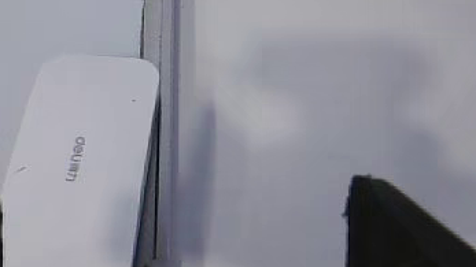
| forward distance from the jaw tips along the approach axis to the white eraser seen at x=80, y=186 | 151 mm |
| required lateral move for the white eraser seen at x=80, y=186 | left |
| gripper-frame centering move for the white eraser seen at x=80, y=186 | left 37 mm, then down 91 mm |
